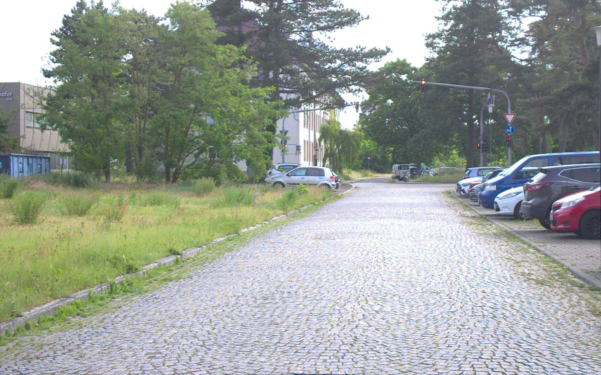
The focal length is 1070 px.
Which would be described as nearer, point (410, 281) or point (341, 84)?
point (410, 281)

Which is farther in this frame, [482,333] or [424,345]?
[482,333]

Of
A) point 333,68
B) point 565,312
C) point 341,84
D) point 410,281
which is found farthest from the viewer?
point 333,68

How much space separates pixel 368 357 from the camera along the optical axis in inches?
324

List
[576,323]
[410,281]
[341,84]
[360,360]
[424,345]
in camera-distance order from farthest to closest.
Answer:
1. [341,84]
2. [410,281]
3. [576,323]
4. [424,345]
5. [360,360]

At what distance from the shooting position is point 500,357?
8153 millimetres

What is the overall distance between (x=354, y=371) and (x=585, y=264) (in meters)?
9.92

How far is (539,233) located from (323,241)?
245 inches

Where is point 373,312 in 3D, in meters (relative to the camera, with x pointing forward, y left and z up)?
(10.62, -0.74, -1.27)

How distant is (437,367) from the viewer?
7868mm

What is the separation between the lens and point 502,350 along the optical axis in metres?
8.48

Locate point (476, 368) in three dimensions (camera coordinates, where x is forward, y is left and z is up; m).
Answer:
(7.79, -1.29, -1.34)

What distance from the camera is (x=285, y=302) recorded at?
11697mm

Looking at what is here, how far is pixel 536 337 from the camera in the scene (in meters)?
9.22

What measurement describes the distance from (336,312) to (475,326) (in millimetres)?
1447

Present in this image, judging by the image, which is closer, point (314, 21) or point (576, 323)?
point (576, 323)

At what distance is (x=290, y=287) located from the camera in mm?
13141

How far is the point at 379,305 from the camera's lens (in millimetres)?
11057

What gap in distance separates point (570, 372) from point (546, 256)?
1102 cm

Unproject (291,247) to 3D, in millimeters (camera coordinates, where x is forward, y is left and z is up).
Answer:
(20203, 129, -1193)

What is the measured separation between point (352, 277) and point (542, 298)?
3053mm

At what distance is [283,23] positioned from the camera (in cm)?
7263

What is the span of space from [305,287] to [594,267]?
5423 millimetres
